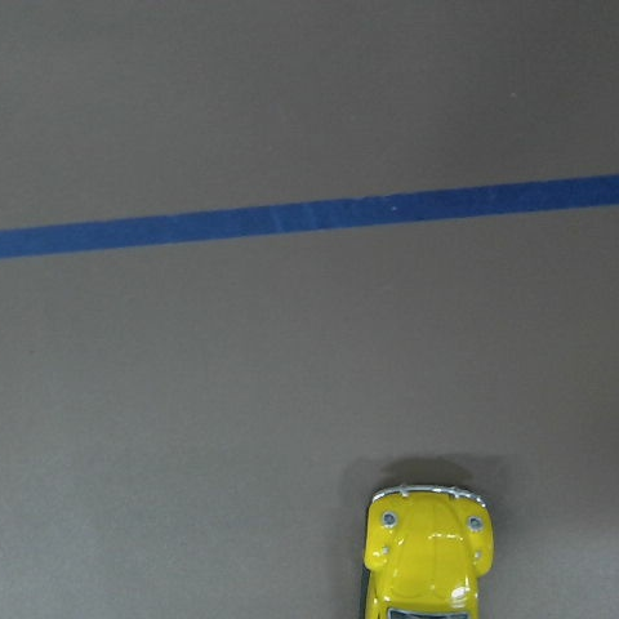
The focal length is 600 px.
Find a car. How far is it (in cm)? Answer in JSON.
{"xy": [430, 534], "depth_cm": 22.0}
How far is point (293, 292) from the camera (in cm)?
21.6
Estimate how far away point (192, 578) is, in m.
0.257
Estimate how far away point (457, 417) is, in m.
0.229
